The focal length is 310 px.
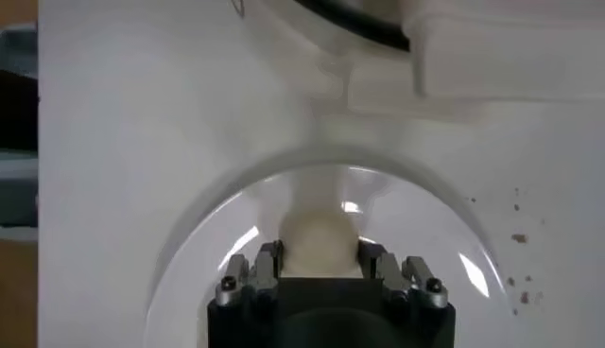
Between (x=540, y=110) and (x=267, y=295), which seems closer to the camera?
(x=267, y=295)

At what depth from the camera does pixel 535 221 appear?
0.992 feet

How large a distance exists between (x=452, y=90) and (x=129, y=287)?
0.293 meters

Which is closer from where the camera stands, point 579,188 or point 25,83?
point 579,188

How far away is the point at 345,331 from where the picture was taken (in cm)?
12.1

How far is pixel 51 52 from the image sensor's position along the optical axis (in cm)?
28.6

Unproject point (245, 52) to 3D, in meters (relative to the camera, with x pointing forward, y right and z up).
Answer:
(0.297, -0.058, 0.118)

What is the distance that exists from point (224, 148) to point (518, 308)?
0.319 m

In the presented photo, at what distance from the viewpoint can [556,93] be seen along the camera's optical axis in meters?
0.114

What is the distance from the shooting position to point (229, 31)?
0.298 meters

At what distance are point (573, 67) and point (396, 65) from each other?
0.073 m

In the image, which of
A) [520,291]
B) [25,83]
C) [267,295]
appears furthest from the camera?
[25,83]

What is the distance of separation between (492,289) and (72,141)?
16.05 inches

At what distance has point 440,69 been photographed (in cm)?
11.0

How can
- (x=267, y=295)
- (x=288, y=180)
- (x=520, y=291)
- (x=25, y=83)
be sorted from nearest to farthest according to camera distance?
(x=267, y=295)
(x=288, y=180)
(x=520, y=291)
(x=25, y=83)

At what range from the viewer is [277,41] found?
0.300 m

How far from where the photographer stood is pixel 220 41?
0.973 ft

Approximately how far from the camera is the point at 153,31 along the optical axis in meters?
0.294

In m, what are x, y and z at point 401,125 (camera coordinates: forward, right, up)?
(0.301, 0.093, 0.049)

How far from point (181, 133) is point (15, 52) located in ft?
3.040

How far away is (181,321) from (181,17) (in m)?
0.277

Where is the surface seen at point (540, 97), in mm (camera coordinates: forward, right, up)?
(115, 88, 29)

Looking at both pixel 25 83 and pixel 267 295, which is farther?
pixel 25 83
